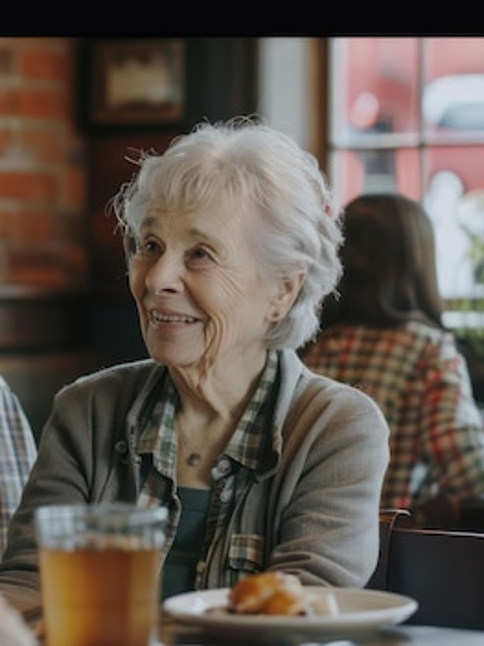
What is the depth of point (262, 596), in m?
1.497
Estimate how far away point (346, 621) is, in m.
1.496
